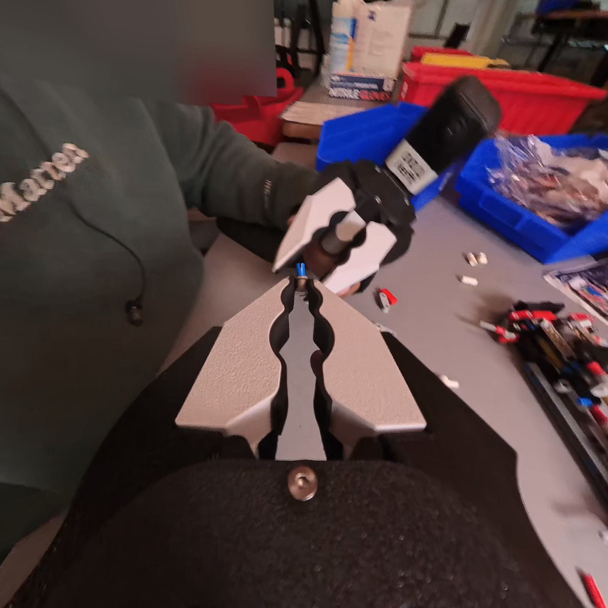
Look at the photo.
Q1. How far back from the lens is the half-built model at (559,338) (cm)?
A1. Roughly 23.4 cm.

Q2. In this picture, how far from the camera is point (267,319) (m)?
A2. 0.100 m.

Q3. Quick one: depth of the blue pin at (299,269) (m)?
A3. Close to 0.147 m.

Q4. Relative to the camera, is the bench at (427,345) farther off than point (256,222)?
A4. No.

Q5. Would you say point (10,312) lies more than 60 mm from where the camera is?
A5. Yes.

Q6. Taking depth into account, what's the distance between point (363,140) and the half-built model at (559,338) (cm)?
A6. That's roughly 49.4 cm.

